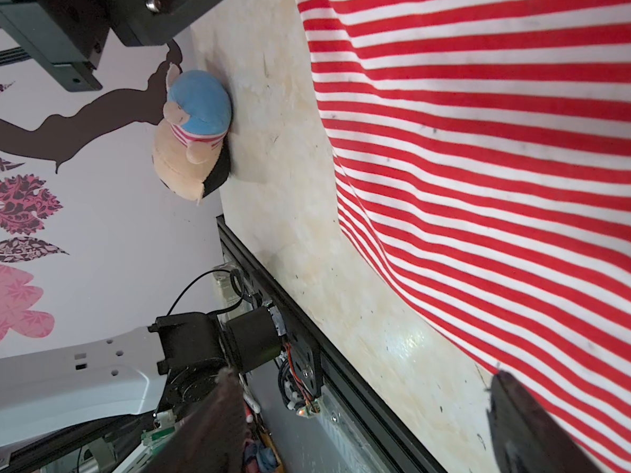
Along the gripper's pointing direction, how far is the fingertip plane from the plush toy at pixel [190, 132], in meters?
0.360 m
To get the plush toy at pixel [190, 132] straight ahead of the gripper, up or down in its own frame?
down
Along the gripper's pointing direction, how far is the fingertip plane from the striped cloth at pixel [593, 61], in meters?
0.058 m
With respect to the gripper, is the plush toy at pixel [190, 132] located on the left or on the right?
left
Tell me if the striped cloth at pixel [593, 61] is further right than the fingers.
yes
